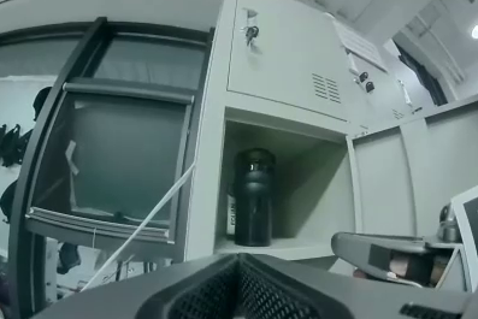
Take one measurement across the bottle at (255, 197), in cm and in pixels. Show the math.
Physical size ≈ 7.7 cm
Edges: (233, 196), (273, 198)
Size in pixels = √((273 - 233)² + (198 - 196)²) = 40 px
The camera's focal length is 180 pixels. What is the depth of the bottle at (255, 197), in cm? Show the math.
Depth = focal length · physical size / size in pixels = 180 · 7.7 / 40 = 34.6 cm
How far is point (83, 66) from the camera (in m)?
1.023
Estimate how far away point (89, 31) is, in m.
1.009
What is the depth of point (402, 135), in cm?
24.9
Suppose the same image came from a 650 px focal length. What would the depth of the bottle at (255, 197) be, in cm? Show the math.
Depth = focal length · physical size / size in pixels = 650 · 7.7 / 40 = 125.1 cm
